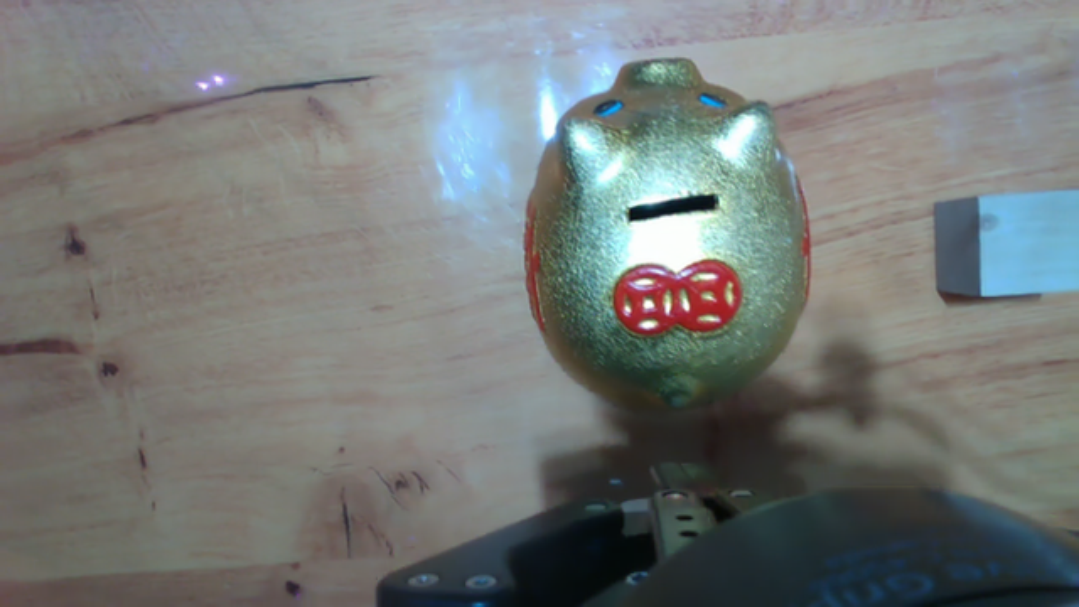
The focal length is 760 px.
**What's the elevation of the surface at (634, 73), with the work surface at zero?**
Its height is 2.8 inches.

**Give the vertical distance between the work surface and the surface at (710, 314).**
It's 4.8 inches up.

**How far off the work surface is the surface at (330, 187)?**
It's 0.0 inches up.

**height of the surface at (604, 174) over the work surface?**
Its height is 4.4 inches.

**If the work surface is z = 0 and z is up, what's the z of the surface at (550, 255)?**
Its height is 3.9 inches.

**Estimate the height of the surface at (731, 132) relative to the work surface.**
It's 4.3 inches up.

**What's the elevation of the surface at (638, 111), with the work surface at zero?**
It's 3.8 inches up.

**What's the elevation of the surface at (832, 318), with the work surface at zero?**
Its height is 0.0 inches.

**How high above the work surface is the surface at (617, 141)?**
Its height is 4.3 inches.

